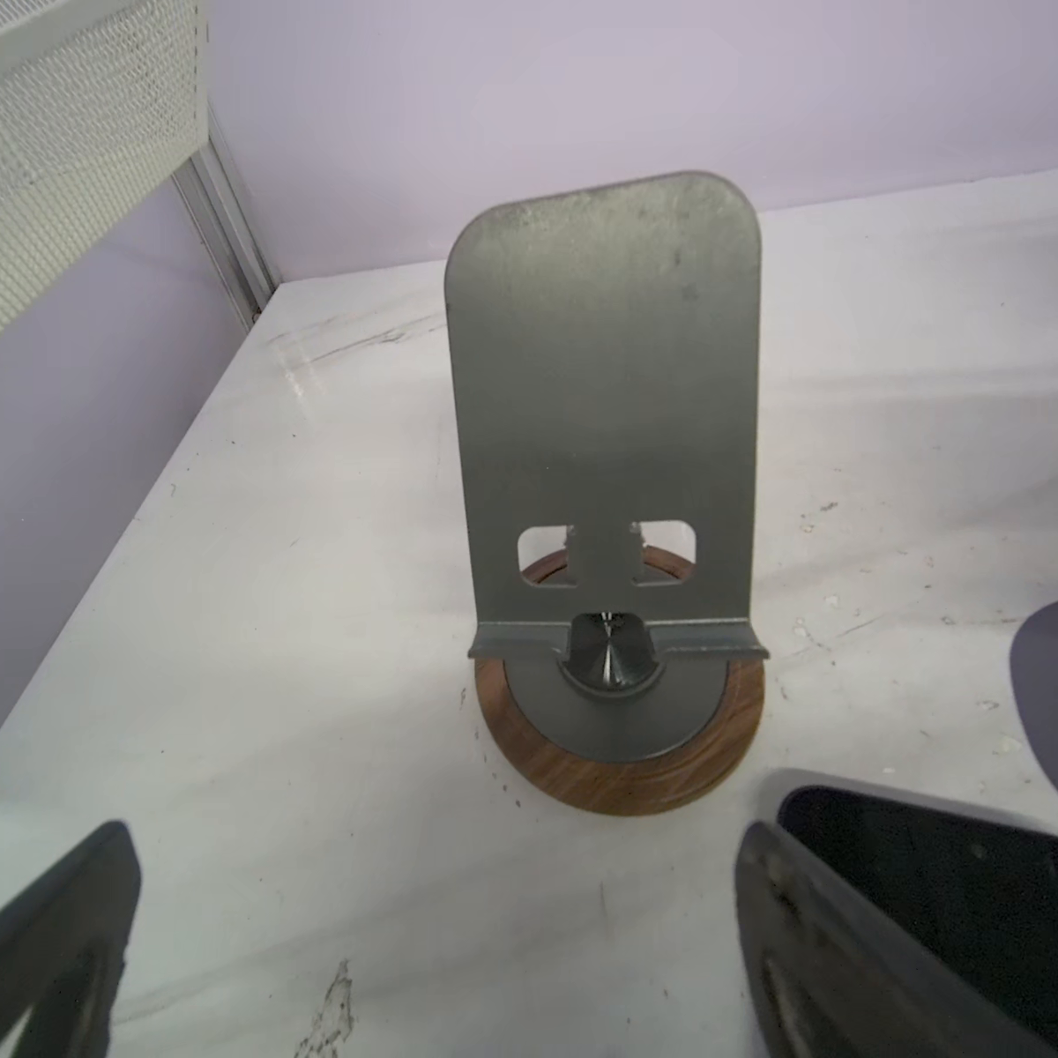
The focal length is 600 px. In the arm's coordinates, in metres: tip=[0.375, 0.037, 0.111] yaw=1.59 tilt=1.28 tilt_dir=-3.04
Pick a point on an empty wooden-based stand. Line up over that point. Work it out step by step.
Empty wooden-based stand: pixel (613, 587)
Spot straight below the gripper: (523, 990)
Gap right in the picture ≈ 0.040 m
Gap up in the picture ≈ 0.062 m
Picture right, in the arm's axes = (cos(yaw), sin(yaw)) = (cos(1.59), sin(1.59)) = (-0.019, 1.000)
Picture up, in the arm's axes = (-sin(yaw), cos(yaw)) = (-1.000, -0.019)
Move = gap right × picture right + gap up × picture up = 0.040 × (-0.019, 1.000) + 0.062 × (-1.000, -0.019) = (-0.063, 0.039) m
Goal = tip + move = (0.375, 0.037) + (-0.063, 0.039) = (0.312, 0.076) m
Distance to move = √((-0.063)² + 0.039²) = 0.074 m
Lined up before moving (within 0.02 m)? 0.074 ≥ 0.02, so no
